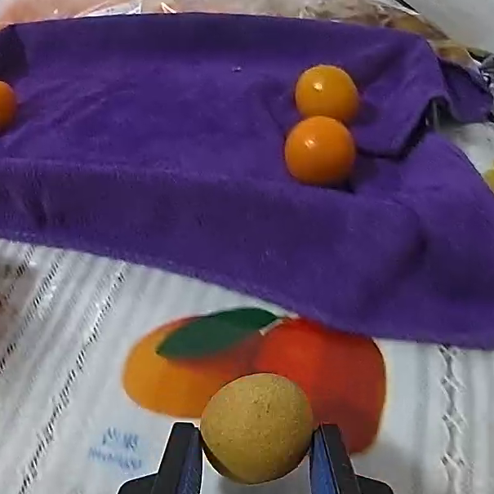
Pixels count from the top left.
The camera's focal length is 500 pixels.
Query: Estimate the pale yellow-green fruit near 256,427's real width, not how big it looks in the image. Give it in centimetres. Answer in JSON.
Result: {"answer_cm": 2.5}
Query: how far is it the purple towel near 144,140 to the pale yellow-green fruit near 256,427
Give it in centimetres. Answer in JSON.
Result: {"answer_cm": 19.2}
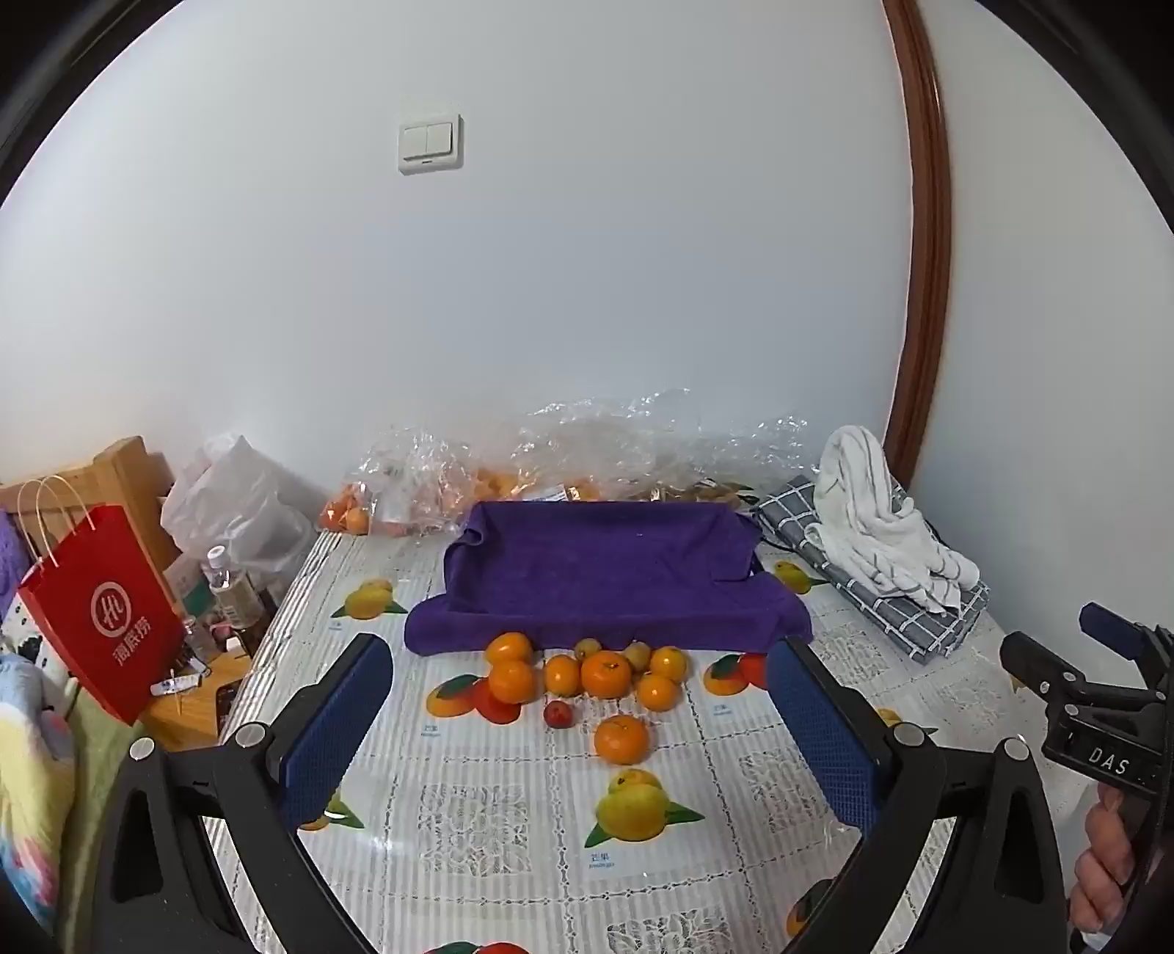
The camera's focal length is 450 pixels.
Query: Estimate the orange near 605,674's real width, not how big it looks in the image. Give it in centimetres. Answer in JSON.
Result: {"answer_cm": 4.1}
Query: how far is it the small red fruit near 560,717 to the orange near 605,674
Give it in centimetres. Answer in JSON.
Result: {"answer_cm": 5.2}
